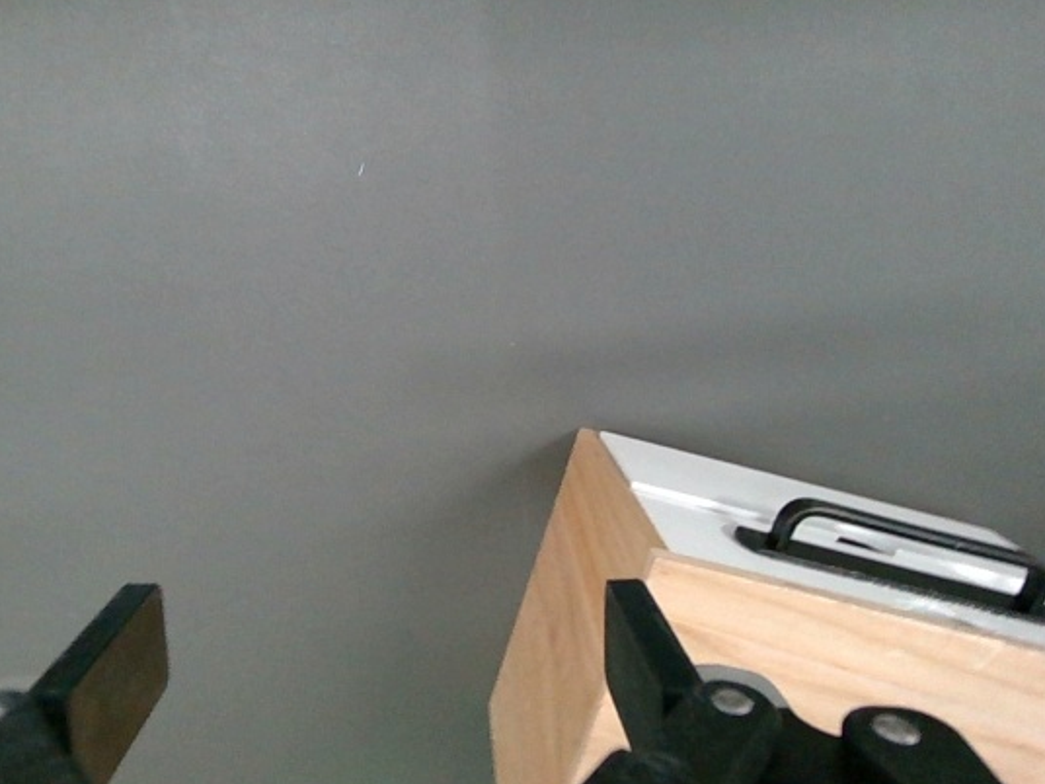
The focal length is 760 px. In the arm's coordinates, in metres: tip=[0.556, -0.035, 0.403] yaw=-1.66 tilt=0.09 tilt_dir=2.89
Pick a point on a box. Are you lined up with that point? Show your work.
Box: pixel (576, 667)
Where the gripper would land: (429, 330)
Error right in the image ≈ 0.087 m
Error up in the image ≈ -0.179 m
Image right, in the arm's axes = (cos(yaw), sin(yaw)) = (cos(-1.66), sin(-1.66)) = (-0.089, -0.996)
Image up, in the arm's axes = (-sin(yaw), cos(yaw)) = (0.996, -0.089)
Move = error right × image right + error up × image up = 0.087 × (-0.089, -0.996) + (-0.179) × (0.996, -0.089) = (-0.186, -0.071) m
New position = tip + move = (0.556, -0.035) + (-0.186, -0.071) = (0.370, -0.106) m
Length of the move = √((-0.186)² + (-0.071)²) = 0.199 m
Lined up (within 0.02 m)? 0.199 ≥ 0.02, so no
